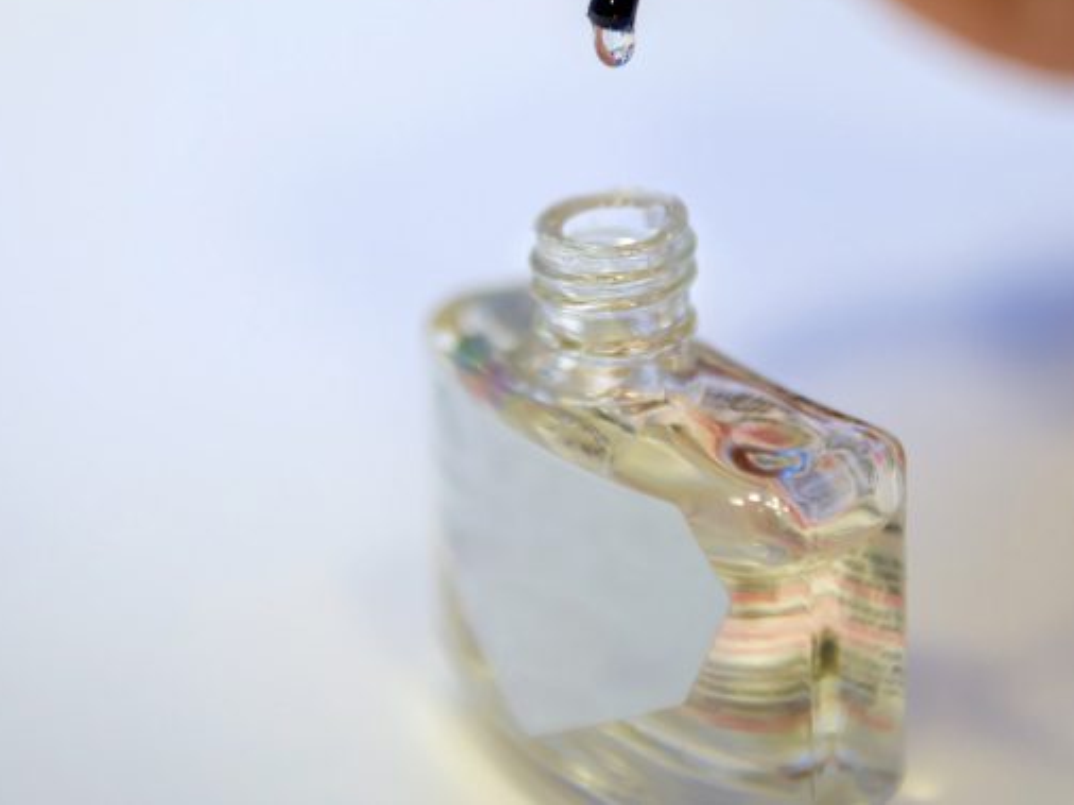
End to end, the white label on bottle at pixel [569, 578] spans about 3.3 cm.
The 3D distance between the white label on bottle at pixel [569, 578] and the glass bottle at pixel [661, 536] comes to 1.1 cm.
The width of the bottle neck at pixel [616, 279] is 1.4 cm.
